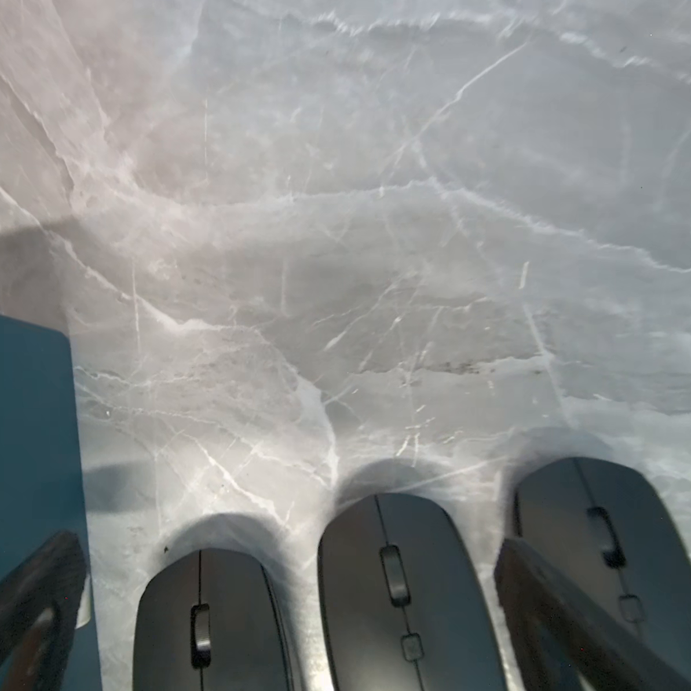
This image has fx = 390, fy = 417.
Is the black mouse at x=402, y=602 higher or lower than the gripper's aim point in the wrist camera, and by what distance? down 47 millimetres
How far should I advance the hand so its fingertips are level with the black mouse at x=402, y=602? 20 millimetres
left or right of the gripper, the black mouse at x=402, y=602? right
